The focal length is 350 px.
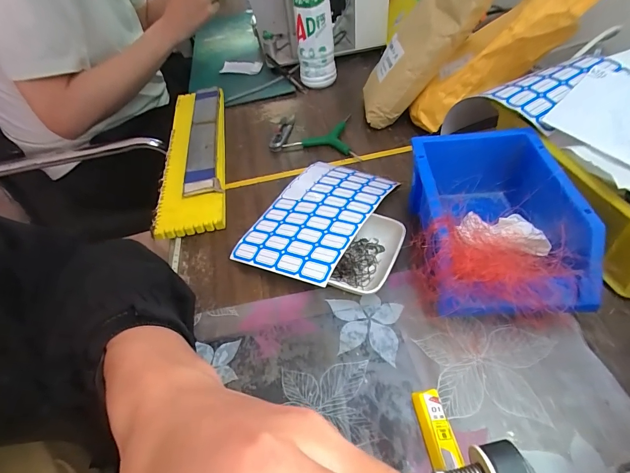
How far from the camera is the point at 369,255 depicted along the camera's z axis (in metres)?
0.361

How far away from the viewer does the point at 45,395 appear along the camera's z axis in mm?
243

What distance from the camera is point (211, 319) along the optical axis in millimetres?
332

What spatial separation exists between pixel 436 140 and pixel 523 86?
0.113 metres

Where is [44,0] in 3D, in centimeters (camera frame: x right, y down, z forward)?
(-41.4, -36.0, 52.9)

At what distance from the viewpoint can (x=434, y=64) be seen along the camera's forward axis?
0.453 metres

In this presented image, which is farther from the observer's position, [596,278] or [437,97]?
[437,97]

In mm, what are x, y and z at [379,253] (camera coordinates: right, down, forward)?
(67, 18, 361)

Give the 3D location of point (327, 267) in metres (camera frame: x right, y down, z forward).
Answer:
(0.012, 0.029, 0.319)

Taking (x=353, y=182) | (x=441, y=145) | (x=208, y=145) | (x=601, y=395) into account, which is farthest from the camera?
(x=208, y=145)

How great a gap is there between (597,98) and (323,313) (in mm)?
341

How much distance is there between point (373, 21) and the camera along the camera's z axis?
0.744 meters

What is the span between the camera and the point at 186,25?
31.56 inches

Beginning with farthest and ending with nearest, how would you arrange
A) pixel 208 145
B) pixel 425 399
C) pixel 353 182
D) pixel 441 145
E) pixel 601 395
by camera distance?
pixel 208 145 → pixel 353 182 → pixel 441 145 → pixel 601 395 → pixel 425 399

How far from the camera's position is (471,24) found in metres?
0.420

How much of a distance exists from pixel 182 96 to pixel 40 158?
0.304 m

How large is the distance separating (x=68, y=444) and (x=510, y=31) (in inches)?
25.87

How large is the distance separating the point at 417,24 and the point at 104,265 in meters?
0.491

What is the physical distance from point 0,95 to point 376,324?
802mm

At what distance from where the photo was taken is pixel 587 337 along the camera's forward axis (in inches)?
11.08

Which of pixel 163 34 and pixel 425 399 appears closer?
pixel 425 399

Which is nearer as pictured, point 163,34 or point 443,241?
point 443,241

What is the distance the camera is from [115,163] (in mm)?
806
